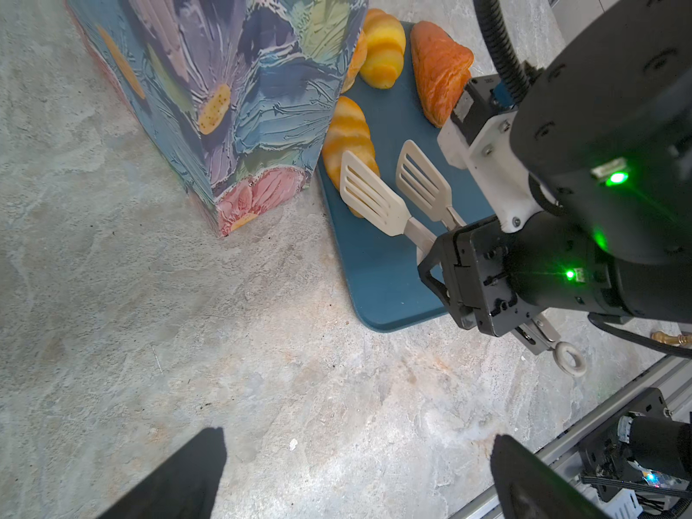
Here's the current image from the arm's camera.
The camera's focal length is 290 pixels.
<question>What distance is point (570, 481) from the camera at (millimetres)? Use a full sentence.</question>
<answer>Point (570, 481) is at a depth of 341 millimetres.</answer>
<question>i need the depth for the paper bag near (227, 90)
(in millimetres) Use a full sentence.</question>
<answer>The paper bag near (227, 90) lies at roughly 152 millimetres from the camera.</answer>
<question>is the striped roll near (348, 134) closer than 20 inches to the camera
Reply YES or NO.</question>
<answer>YES</answer>
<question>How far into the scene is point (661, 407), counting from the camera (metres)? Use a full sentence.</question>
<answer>The camera is separated from point (661, 407) by 0.409 metres.</answer>
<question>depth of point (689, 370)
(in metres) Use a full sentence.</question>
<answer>The camera is separated from point (689, 370) by 0.468 metres.</answer>
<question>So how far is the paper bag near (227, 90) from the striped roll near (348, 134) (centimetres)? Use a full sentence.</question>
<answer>Measured in 3D, the distance from the paper bag near (227, 90) to the striped roll near (348, 134) is 18.3 centimetres.</answer>
